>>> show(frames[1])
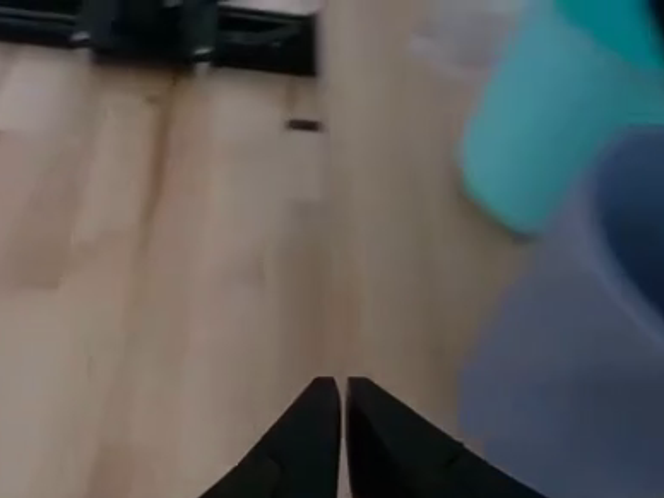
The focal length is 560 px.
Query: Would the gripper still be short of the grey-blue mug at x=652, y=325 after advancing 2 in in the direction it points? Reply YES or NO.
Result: NO
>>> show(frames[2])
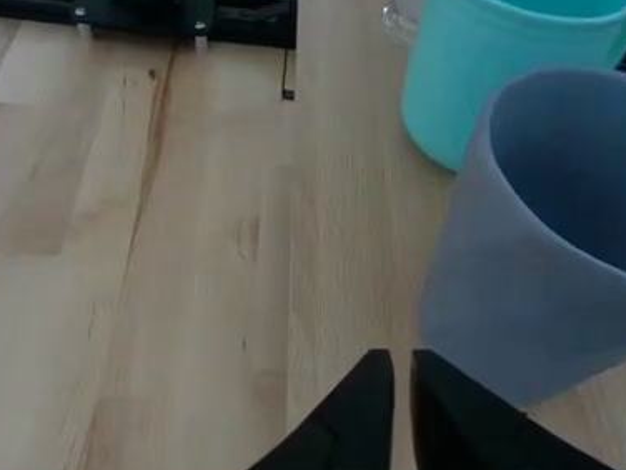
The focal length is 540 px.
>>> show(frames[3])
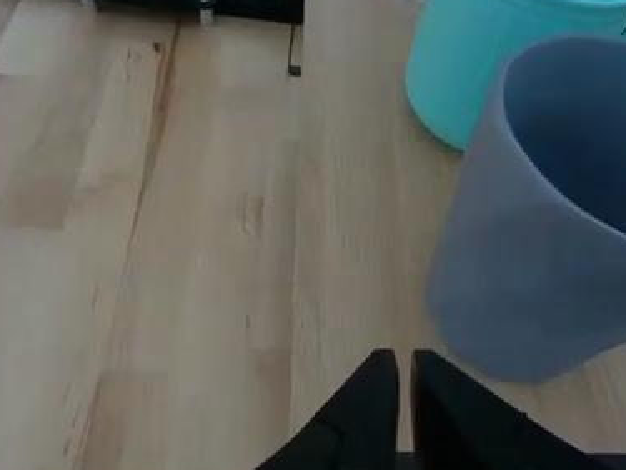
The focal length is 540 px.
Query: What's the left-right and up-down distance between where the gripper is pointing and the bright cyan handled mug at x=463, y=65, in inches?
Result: right 1.4 and up 2.6
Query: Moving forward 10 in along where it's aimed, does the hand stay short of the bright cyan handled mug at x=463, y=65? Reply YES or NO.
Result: NO
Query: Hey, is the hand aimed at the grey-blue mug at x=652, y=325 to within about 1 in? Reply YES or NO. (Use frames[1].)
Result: NO
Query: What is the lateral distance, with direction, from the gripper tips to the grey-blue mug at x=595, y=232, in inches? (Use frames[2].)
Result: right 3.0
